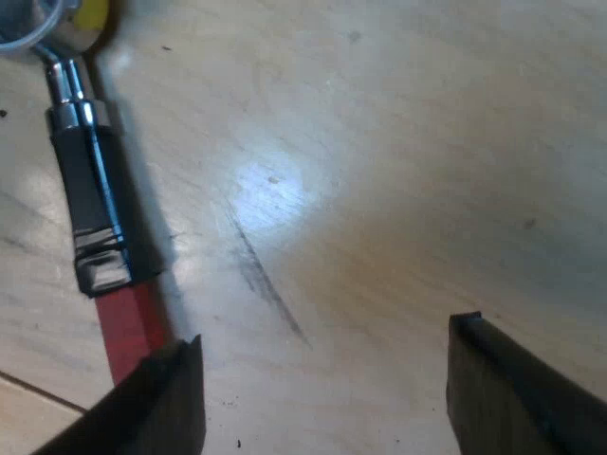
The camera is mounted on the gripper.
1. Is the spot at pixel (415, 275) at less than 20in from the camera?
[1] No [2] Yes
[2]
2. Is the spot at pixel (52, 143) at less than 20in from the camera?
[1] Yes [2] No
[1]
3. Is the spot at pixel (411, 227) at less than 4in from the camera?
[1] No [2] Yes
[1]
4. Is the spot at pixel (281, 263) at less than 15in from the camera?
[1] No [2] Yes
[2]
5. Is the spot at pixel (555, 64) at less than 20in from the camera?
[1] No [2] Yes
[2]
6. Is the spot at pixel (140, 179) at less than 4.4in from the camera?
[1] No [2] Yes
[1]
